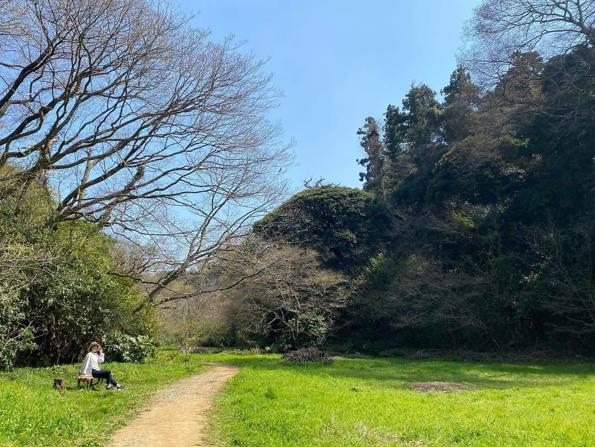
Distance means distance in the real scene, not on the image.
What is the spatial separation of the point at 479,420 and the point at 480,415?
0.40m

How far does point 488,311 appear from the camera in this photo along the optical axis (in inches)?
829

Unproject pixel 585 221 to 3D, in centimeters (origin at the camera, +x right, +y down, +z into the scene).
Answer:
(1208, -8, 1831)

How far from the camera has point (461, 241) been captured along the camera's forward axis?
2416 centimetres

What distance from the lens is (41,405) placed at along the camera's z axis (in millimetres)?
6719

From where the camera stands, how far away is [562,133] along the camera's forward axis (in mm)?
19844

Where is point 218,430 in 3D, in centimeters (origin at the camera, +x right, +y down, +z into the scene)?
(-115, 300, 634)

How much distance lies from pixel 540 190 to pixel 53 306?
21511 millimetres

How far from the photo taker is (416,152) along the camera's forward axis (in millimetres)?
36500

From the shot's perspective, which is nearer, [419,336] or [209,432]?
[209,432]

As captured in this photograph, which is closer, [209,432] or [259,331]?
[209,432]

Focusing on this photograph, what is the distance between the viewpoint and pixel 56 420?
5965 mm

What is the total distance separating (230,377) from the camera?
13305 millimetres

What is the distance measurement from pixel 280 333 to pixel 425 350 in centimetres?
810

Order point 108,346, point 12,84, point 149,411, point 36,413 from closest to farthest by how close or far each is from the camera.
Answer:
point 36,413 < point 149,411 < point 12,84 < point 108,346

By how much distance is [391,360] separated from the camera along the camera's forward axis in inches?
768

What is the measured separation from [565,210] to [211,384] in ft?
59.1

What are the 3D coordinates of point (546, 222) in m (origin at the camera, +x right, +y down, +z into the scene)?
(11.87, -0.04, 20.83)

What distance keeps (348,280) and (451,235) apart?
21.7ft

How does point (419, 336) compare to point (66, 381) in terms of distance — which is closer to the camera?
point (66, 381)

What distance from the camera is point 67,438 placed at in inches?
221

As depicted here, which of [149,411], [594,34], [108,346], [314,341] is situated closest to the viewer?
[149,411]

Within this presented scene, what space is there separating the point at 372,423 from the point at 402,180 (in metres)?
31.0
